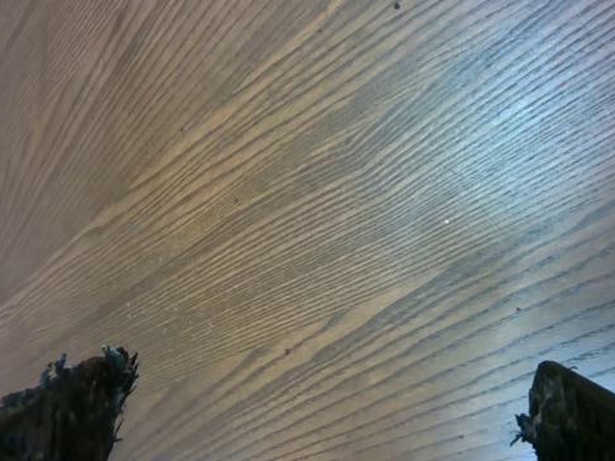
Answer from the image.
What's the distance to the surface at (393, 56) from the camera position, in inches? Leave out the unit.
8.8
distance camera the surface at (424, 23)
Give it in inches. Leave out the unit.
8.3
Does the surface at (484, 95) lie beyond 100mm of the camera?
yep
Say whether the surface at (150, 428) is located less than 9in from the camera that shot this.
nope
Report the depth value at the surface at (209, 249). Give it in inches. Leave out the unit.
12.4
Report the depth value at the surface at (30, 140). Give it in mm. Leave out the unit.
430
